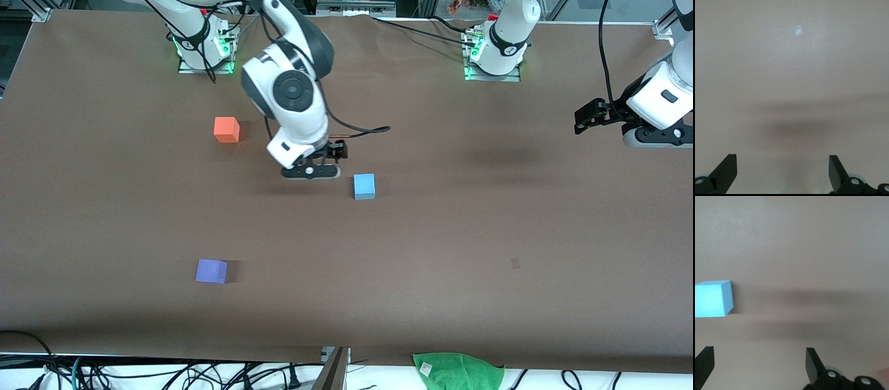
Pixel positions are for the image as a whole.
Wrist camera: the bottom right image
- What is the current distance between the fingertips and the block @ (711,299)? (Unit: centimeters)
- 16.1 cm
